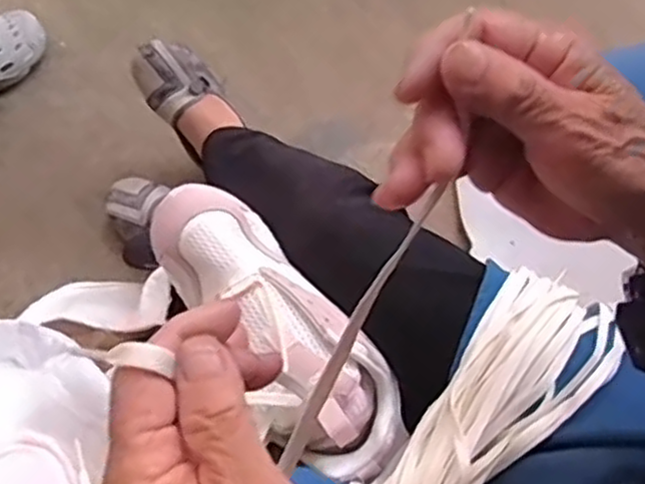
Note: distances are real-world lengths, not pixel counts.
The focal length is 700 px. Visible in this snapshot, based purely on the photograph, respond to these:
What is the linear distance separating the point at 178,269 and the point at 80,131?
572mm

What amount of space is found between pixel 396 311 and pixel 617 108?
310 mm

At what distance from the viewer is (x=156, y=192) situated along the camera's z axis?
90.3 centimetres

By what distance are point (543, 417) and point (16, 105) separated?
88.6 centimetres

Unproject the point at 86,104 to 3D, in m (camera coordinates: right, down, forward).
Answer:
(-0.333, -0.198, 1.049)

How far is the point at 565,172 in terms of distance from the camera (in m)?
0.24

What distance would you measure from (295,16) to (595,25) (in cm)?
55.1

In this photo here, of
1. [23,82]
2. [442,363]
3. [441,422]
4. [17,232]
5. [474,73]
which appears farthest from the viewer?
[23,82]

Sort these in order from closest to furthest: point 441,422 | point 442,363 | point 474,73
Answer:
point 474,73 < point 441,422 < point 442,363

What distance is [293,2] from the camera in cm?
108.7

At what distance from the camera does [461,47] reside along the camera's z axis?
23.1 centimetres

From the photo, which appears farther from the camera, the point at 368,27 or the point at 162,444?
the point at 368,27

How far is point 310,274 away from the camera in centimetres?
55.4

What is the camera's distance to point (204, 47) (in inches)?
42.36

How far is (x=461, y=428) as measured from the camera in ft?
1.46

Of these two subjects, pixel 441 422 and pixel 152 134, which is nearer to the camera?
pixel 441 422

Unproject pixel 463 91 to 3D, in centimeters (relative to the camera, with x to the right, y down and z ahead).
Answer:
(4.9, -5.2, 23.5)

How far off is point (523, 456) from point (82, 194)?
72.5 centimetres

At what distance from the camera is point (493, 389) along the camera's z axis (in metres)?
0.46

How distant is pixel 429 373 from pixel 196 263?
7.46 inches

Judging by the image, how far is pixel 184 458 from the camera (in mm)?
245

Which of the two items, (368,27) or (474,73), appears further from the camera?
(368,27)

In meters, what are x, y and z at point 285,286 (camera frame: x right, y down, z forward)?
(-0.024, 0.030, 0.501)
